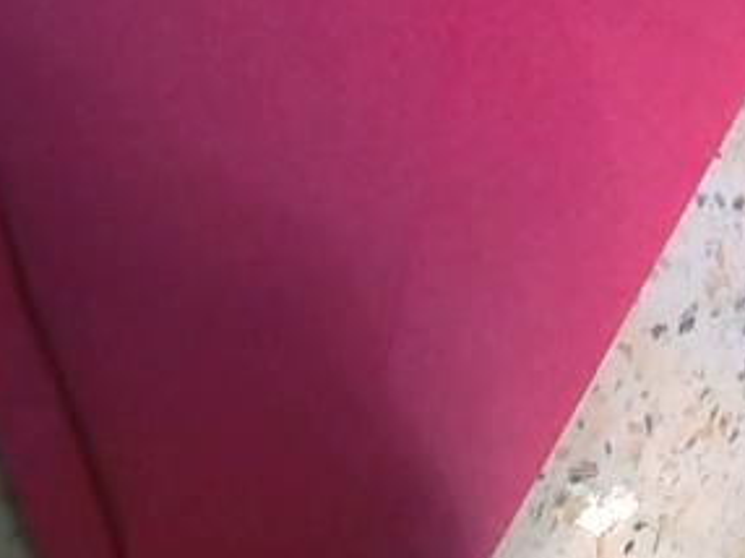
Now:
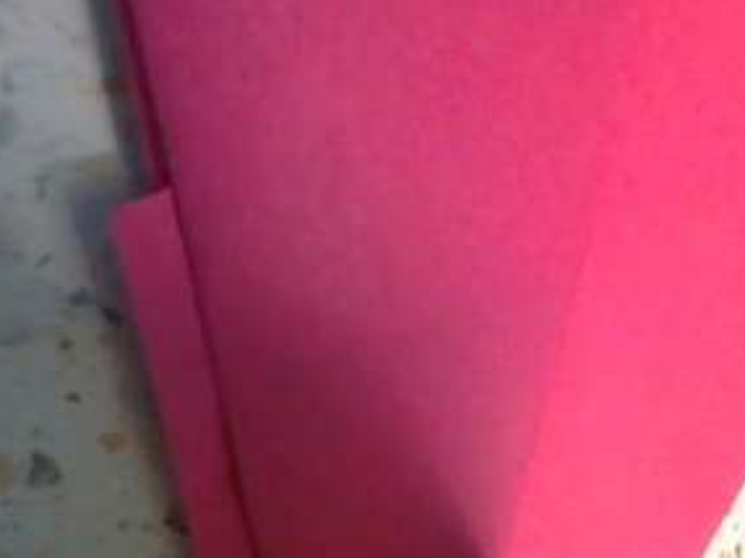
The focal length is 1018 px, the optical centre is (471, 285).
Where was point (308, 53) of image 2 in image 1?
out of view
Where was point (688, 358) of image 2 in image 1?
[587, 188]
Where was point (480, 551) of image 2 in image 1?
moved
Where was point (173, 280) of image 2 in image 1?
out of view
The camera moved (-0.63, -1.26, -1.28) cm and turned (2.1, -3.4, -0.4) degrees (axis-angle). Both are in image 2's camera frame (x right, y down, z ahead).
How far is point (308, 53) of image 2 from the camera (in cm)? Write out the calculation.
Match in image 1: out of view, so can't triangulate
Depth by eye ≈ 6.8 cm
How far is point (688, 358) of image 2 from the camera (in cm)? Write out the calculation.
Match in image 1: (587, 188)
Lens distortion: small
With the camera's turn undone = (587, 188) rotated by (-2.1, 3.4, 0.4) degrees = (649, 226)
Parallax in y = 226 − 358 = -132 px
Pixels from centre = 226 − 285 = -59 px
Depth = (focal length × move down − pixels from centre × move ahead) ÷ parallax = (1018 × (-1.26) − (-59) × (-1.28)) ÷ (-132) = (-1282.68 − 75.52) ÷ (-132) = -1358.2 ÷ (-132) = 10.3 cm
